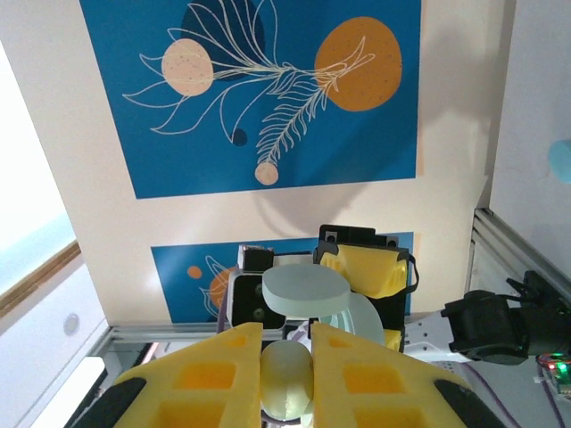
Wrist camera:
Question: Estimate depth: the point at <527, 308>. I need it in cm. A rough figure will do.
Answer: 46 centimeters

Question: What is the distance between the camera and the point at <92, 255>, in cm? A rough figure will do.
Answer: 88 centimeters

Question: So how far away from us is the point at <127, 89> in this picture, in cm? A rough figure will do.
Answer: 71 centimeters

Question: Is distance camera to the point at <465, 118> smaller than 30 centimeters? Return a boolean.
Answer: False

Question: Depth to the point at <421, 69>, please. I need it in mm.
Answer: 637 millimeters

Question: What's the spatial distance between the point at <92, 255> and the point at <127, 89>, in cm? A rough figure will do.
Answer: 43 centimeters

